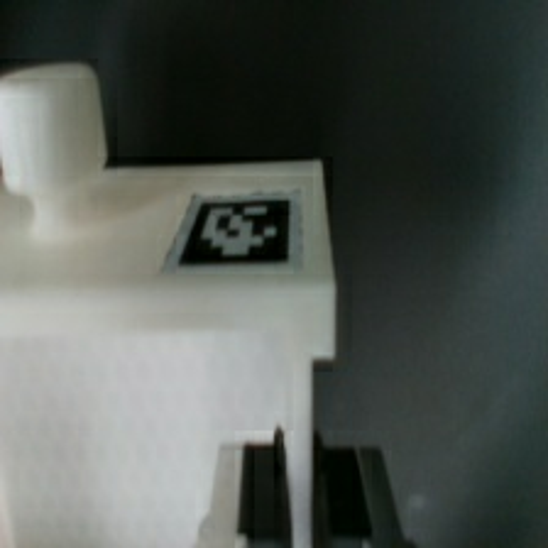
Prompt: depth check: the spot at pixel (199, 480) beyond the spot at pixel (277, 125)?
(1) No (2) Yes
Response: 2

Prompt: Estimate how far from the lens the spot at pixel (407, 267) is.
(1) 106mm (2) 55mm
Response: 1

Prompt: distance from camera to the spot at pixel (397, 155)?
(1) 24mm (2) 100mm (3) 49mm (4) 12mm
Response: 2

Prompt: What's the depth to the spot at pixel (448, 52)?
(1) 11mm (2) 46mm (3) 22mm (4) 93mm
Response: 4

